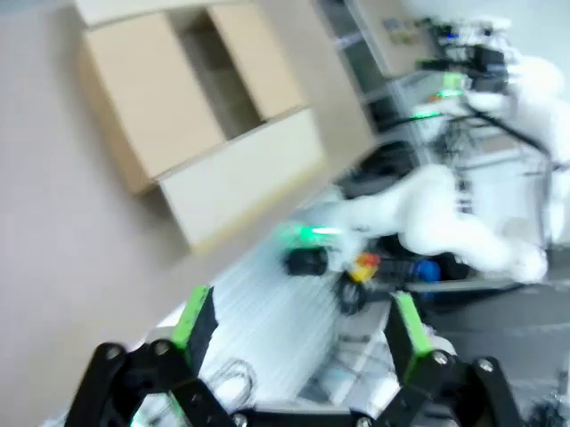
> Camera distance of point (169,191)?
Point (169,191) sits about 40.6 centimeters away.
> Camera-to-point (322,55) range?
That's 85.0 centimeters.
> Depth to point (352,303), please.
102.5 centimeters from the camera.
